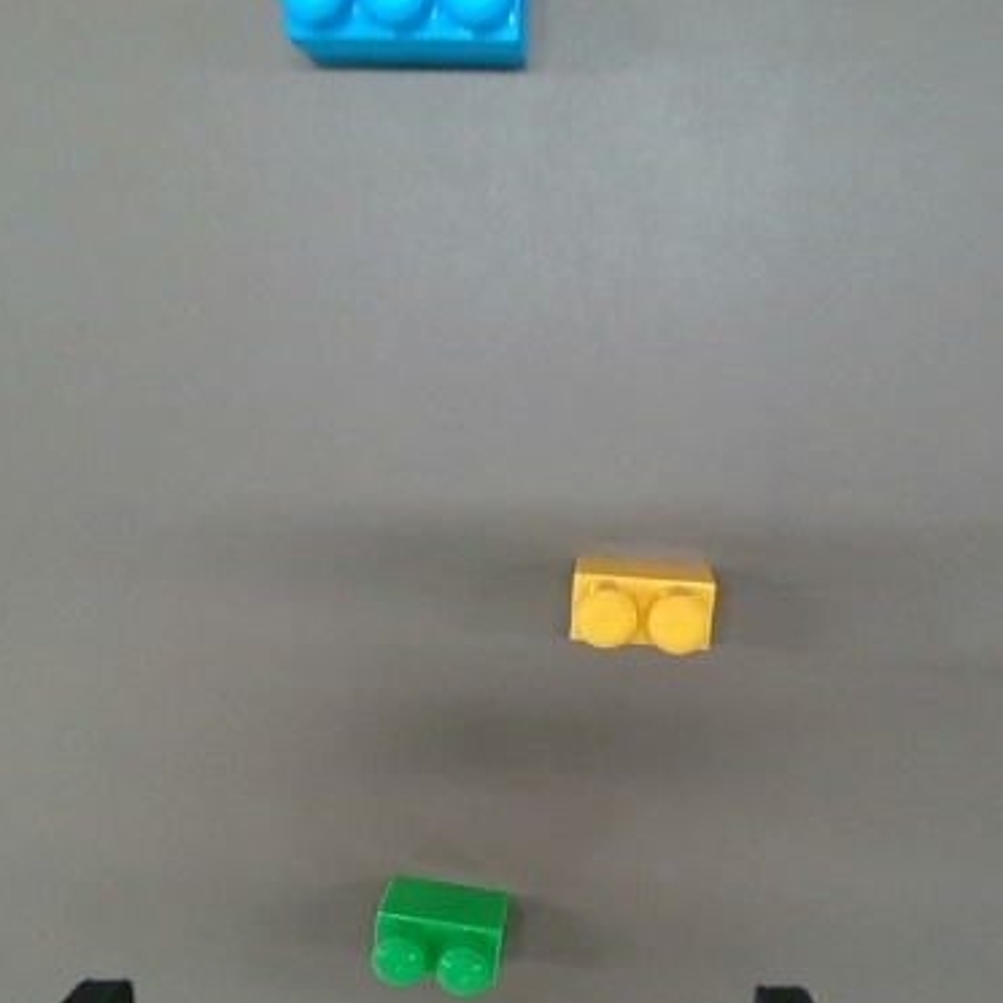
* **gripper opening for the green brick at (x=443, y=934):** 2.5 inches.
